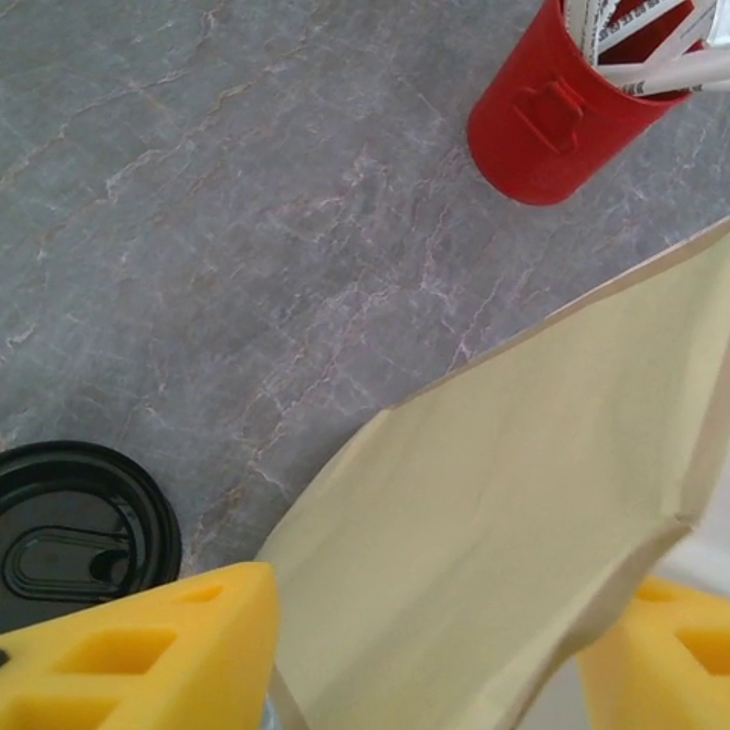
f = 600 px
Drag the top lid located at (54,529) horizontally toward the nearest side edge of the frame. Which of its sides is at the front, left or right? left
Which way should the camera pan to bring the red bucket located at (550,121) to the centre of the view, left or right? right
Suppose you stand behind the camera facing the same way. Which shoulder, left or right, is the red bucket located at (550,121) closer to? right
